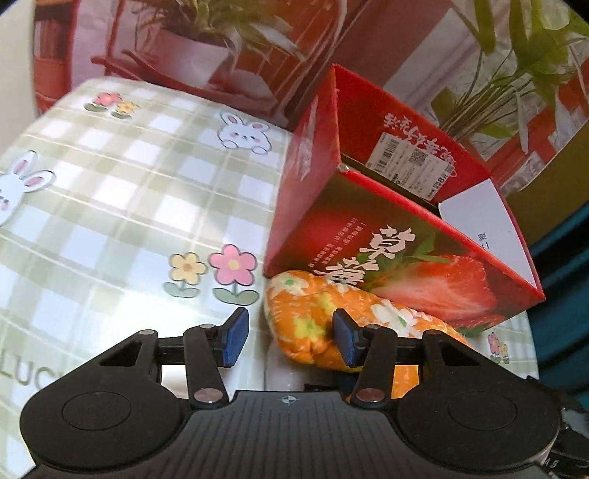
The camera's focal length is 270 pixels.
> Could you figure out which of the surface at (357, 88) and the surface at (85, 264) is farther away?
the surface at (357, 88)
> Which of the surface at (461, 164) and the surface at (206, 258) is the camera farther from?
the surface at (461, 164)
> How far back from the lens is the surface at (439, 51) (cm)? Round it.
roughly 29 cm
> Is the surface at (159, 101) in excess of 20 cm from the lens?
yes
> What's the depth to the surface at (187, 300) (cm)? Round it.
roughly 20 cm
> Can you measure the surface at (357, 88) to the surface at (206, 258) (cm)? Round it.
roughly 25 cm
